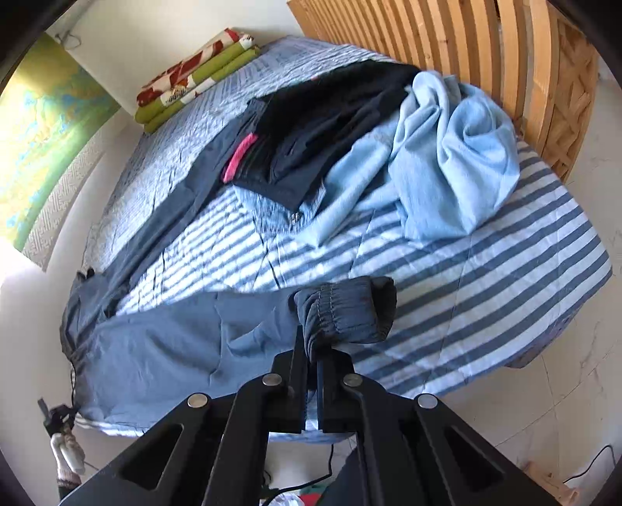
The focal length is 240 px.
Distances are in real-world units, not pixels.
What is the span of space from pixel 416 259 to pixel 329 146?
5.62 inches

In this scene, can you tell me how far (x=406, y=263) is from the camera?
0.702 feet

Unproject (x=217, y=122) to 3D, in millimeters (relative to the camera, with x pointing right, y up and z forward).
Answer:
(-270, 416, 563)

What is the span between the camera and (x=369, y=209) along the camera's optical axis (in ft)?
0.77

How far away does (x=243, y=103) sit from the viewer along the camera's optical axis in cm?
54.7

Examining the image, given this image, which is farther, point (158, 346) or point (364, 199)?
point (158, 346)

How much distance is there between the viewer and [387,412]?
0.198ft

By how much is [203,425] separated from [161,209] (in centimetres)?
52.0

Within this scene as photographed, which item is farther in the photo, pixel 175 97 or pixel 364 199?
pixel 175 97

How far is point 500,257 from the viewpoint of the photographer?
175mm

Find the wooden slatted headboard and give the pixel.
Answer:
[467, 51]

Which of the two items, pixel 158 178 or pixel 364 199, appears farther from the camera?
pixel 158 178

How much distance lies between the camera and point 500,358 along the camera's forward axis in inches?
5.78

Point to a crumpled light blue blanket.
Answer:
(447, 156)

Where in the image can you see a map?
(47, 129)

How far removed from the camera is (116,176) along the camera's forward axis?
100.0cm

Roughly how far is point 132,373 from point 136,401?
5.2 cm

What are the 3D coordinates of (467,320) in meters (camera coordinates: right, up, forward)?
(0.133, -0.045, 0.172)

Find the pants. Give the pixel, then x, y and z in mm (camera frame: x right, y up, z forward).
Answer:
(175, 343), at (-191, -106, 290)

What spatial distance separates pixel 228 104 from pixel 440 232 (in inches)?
30.00

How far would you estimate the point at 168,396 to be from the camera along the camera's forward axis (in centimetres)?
26.4
